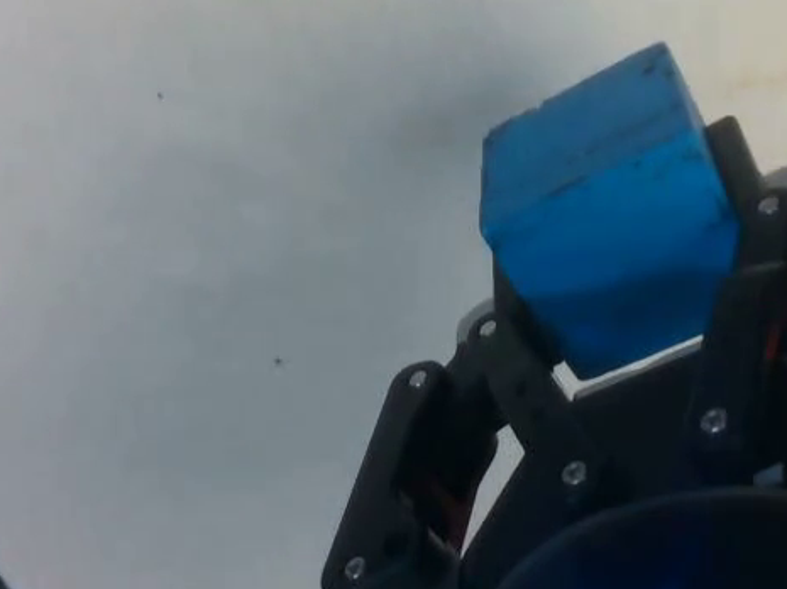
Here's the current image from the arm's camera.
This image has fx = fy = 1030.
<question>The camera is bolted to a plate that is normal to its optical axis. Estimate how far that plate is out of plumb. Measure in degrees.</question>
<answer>55</answer>
